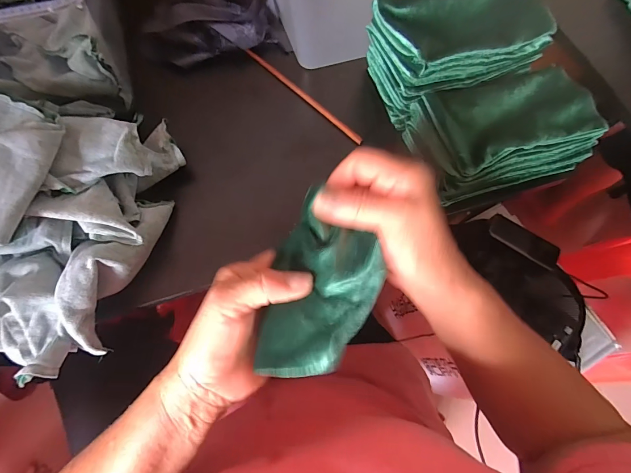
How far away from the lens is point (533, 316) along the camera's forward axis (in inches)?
22.82

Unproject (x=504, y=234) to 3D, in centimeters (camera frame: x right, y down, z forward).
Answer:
(34.7, -0.5, 60.8)

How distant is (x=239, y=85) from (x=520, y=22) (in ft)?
1.051

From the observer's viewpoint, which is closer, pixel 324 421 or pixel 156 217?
pixel 324 421

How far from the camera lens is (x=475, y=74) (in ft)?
1.146

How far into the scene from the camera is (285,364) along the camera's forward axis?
229 millimetres

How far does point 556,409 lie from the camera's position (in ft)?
0.946

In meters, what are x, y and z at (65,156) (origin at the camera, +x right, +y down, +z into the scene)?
(-0.226, -0.073, 0.296)

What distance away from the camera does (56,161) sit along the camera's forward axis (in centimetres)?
29.1

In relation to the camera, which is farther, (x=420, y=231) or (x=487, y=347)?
(x=487, y=347)

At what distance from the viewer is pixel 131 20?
16.54 inches

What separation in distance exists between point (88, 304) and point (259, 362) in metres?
0.160

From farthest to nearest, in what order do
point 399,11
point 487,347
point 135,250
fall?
point 399,11, point 135,250, point 487,347

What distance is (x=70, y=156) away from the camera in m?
0.298

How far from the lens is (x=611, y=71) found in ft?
1.546

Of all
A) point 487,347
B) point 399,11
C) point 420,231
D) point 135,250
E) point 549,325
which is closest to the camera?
point 420,231

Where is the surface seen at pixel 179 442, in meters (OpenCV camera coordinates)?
(-0.096, 0.145, 0.239)

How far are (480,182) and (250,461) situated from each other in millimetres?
317

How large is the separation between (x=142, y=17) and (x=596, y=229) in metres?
1.463

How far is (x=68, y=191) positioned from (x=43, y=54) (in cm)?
14.8

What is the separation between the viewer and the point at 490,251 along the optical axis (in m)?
0.613

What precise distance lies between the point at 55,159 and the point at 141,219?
0.086 metres

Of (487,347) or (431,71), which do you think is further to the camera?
(431,71)
